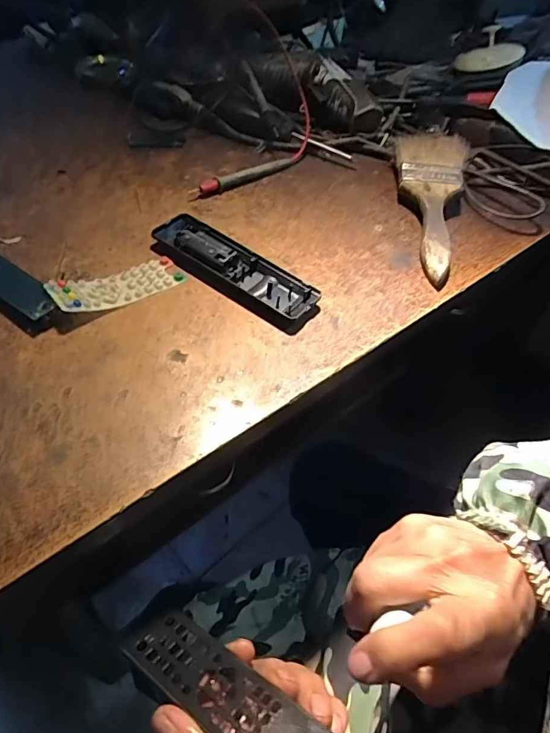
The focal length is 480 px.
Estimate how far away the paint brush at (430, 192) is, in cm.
45.0
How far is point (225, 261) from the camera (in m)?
0.363
